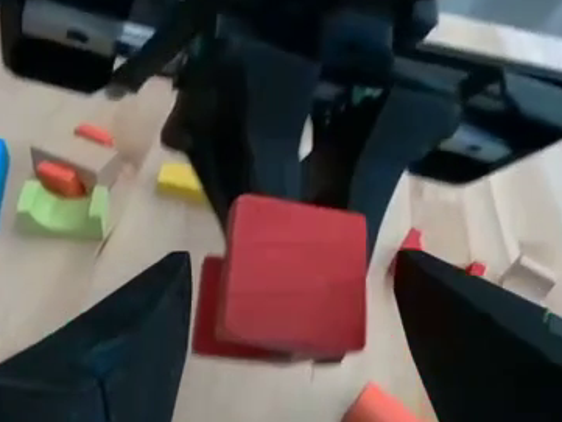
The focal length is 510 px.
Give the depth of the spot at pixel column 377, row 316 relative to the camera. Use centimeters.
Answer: Approximately 38 centimeters
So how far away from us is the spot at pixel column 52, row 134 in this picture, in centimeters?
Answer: Approximately 43 centimeters
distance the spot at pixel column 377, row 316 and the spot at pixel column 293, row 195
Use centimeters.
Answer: Approximately 27 centimeters
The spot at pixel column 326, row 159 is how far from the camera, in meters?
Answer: Approximately 0.16 meters
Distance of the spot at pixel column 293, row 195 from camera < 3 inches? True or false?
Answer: False
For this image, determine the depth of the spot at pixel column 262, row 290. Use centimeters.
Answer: Approximately 10 centimeters
